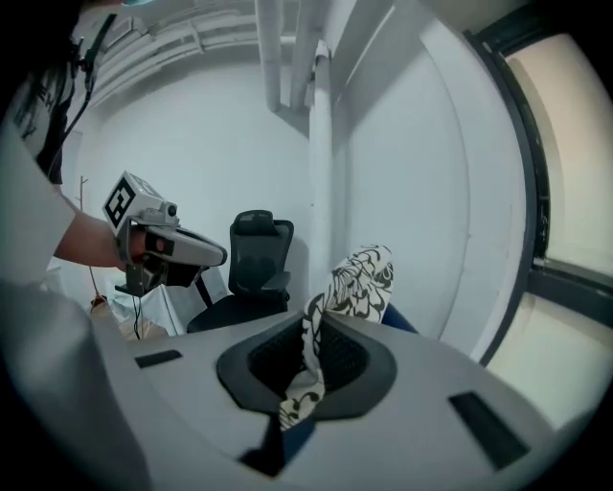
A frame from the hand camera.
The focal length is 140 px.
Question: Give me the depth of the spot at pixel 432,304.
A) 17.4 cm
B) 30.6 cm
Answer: B

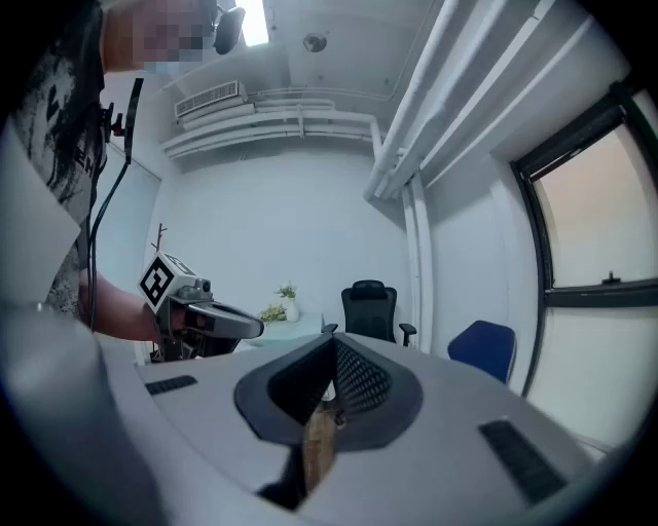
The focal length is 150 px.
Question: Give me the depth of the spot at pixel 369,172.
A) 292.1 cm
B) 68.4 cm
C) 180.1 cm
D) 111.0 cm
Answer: C

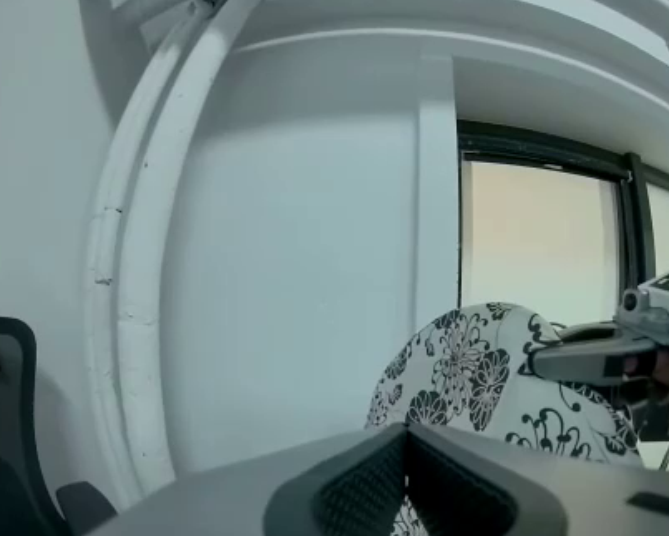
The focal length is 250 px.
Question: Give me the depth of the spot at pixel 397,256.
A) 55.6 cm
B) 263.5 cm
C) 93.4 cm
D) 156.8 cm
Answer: A

